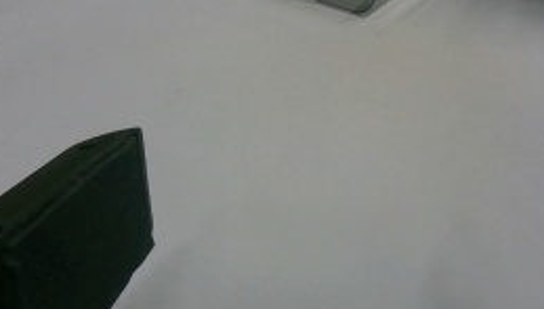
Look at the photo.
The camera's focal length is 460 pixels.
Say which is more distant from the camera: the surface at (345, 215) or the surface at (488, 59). the surface at (488, 59)
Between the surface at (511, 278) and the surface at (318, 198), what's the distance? 8.2 cm
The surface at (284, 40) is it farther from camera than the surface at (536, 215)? yep
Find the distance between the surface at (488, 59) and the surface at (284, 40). 13.5 cm
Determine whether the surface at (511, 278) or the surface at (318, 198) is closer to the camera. the surface at (511, 278)
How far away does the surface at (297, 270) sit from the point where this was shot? 17.1 cm
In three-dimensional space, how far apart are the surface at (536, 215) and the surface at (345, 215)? 8.2 cm
